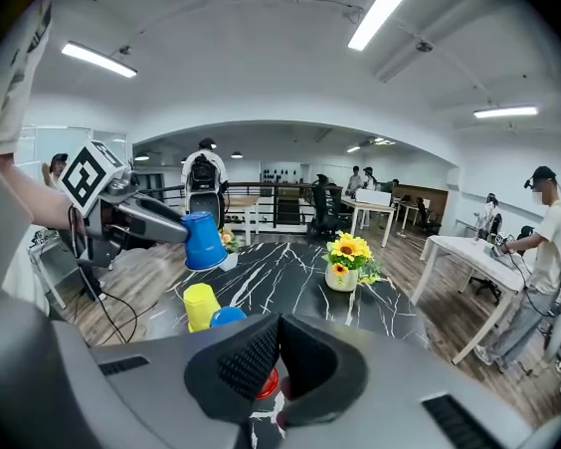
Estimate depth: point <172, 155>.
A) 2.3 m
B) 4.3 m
B) 4.3 m
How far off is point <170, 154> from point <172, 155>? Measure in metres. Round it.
0.1 m
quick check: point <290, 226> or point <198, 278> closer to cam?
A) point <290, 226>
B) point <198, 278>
B) point <198, 278>
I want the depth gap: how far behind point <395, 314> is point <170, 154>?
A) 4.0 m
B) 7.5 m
A) 4.0 m
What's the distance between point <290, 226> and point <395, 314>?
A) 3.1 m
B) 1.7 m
A) 3.1 m
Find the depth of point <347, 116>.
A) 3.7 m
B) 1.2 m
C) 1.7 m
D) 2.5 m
D) 2.5 m
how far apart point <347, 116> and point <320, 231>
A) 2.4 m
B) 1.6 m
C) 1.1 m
A) 2.4 m
